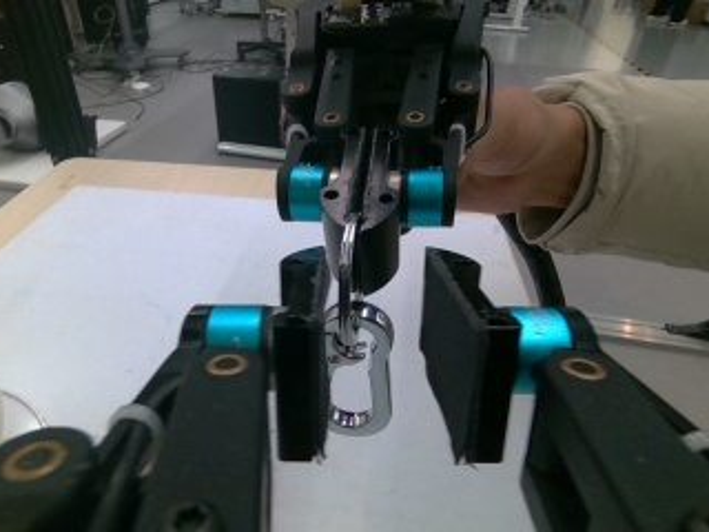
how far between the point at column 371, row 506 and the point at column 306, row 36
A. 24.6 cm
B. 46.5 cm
A. 24.6 cm

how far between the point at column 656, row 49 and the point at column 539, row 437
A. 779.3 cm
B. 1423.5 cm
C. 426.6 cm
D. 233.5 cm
C. 426.6 cm

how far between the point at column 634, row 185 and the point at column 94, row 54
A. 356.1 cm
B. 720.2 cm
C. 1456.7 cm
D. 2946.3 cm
A. 356.1 cm

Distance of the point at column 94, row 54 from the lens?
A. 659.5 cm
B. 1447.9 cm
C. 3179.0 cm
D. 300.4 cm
D. 300.4 cm

